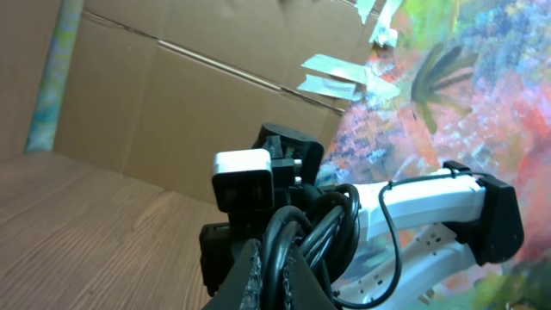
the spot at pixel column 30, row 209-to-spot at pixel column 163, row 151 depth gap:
11 in.
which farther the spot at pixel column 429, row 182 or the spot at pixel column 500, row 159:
The spot at pixel column 500, row 159.
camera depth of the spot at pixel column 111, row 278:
20 in.
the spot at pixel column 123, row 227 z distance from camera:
26 in.
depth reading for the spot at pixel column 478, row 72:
35 in.
